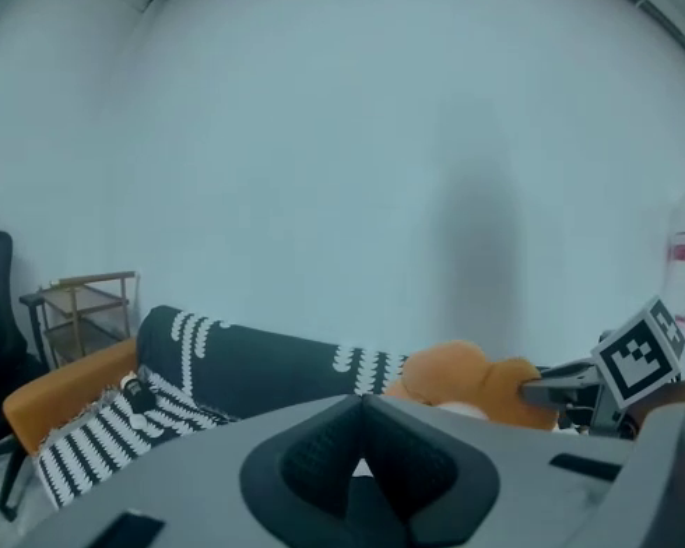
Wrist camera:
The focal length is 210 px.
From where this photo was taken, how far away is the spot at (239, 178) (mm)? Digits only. 577
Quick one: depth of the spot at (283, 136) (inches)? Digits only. 21.0
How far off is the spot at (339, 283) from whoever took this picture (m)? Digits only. 0.543
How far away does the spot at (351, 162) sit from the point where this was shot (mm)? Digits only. 503
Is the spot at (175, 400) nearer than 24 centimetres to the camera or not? no
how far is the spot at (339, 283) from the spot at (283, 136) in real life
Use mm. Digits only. 435
